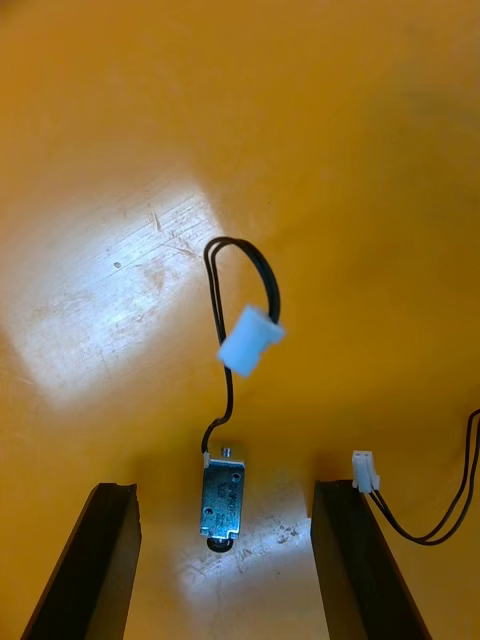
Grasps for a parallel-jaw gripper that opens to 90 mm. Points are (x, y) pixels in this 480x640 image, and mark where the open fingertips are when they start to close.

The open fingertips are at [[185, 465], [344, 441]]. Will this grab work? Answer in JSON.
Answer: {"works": false, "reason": "finger_hits_object"}

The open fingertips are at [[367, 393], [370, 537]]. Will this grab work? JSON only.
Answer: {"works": true}

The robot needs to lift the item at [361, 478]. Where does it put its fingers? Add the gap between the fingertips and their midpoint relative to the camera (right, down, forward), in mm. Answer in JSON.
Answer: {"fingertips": [[307, 484], [417, 454]], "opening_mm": 29, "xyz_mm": [34, 41, 100]}

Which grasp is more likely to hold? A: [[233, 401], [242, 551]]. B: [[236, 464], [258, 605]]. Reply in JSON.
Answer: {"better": "A", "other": "finger_hits_object"}

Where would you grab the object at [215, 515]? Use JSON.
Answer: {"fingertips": [[166, 472], [285, 486]]}

